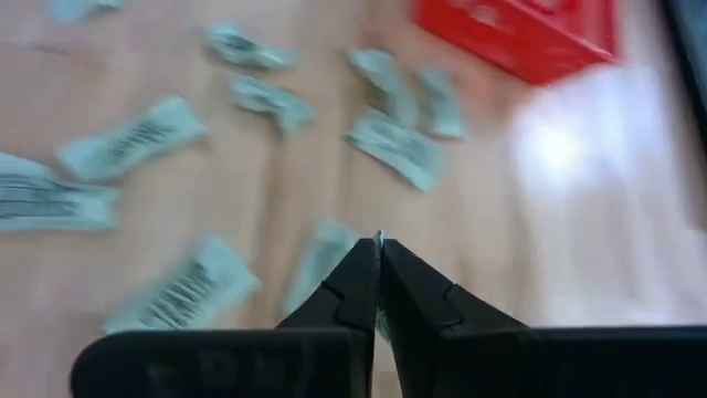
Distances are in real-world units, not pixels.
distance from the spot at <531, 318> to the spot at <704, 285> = 18.3 centimetres.
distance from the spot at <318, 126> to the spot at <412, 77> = 8.3 centimetres.
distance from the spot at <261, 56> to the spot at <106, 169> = 10.2 centimetres.
